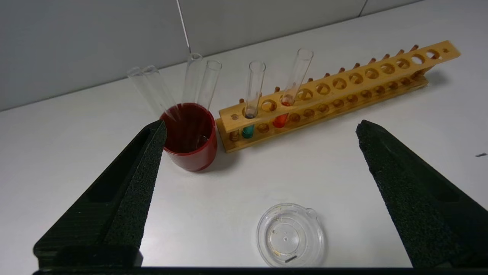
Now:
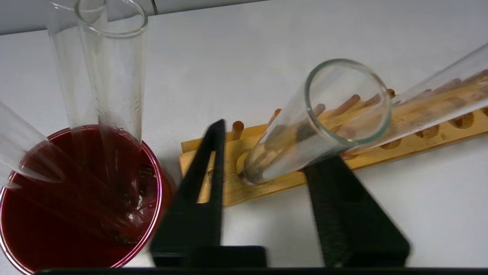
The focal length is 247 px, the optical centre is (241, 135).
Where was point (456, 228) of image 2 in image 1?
hidden
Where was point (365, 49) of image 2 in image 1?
[311, 63]
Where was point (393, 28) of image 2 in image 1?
[327, 49]
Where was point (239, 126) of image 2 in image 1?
[242, 100]
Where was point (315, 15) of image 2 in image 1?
[280, 49]
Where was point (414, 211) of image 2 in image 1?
[345, 144]
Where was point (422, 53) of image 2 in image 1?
[346, 61]
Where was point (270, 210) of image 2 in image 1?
[265, 149]
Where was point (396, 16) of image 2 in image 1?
[328, 43]
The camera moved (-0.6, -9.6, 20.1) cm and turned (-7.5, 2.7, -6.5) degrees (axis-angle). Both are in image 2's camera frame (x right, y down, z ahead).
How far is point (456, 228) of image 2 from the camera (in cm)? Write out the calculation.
Same point in image 1: hidden, so can't triangulate
Depth by eye: about 23.6 cm
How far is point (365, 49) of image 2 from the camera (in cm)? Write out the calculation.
Same point in image 1: (311, 63)
Lens distortion: small
Without the rotation = (311, 63) rotated by (7.5, -2.7, 6.5) degrees = (311, 36)
Parallax in x = 311 - 365 = -54 px
Pixels from centre = 311 - 241 = 70 px
Depth = (focal length * move right - pixels from centre * move ahead) / parallax = (247 * (-0.6) - 70 * 20.1) / (-54) = (-148.2 - 1407) / (-54) = -1555.2 / (-54) = 28.8 cm
